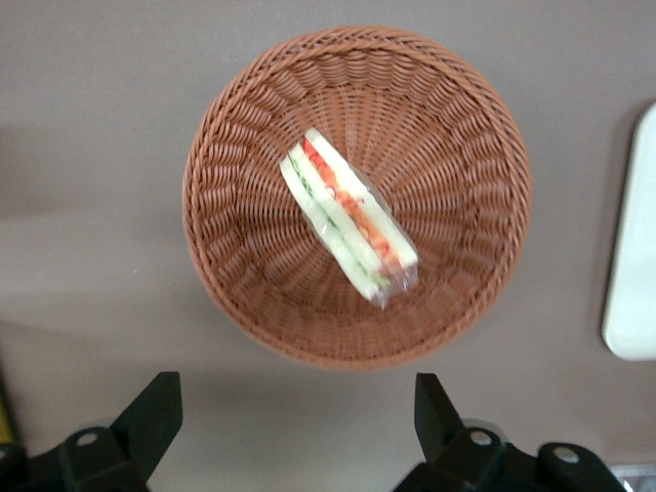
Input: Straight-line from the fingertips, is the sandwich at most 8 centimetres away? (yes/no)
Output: no
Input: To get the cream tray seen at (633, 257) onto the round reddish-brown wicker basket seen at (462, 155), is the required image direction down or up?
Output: up
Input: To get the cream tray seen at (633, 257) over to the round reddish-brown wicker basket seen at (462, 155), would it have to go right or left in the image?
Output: left
